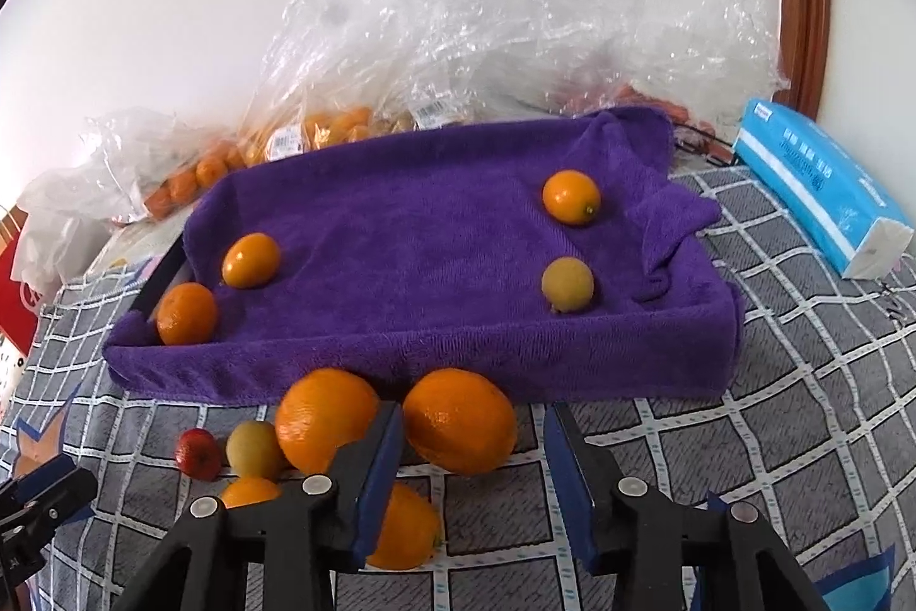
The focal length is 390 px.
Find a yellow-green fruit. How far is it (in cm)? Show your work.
Location: (567, 284)
Endpoints: (541, 285), (595, 285)
Apparent size = 595 − 541 = 54 px
True size ≈ 2.5 cm
Depth = focal length × true size ÷ apparent size = 390 × 2.5 ÷ 54 = 18.1 cm
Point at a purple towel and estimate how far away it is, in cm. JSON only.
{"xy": [439, 256], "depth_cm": 21.5}
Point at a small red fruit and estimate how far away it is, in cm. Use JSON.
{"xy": [198, 453], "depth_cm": 13.2}
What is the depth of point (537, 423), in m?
0.147
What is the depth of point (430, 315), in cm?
18.6
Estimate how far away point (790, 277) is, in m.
0.169
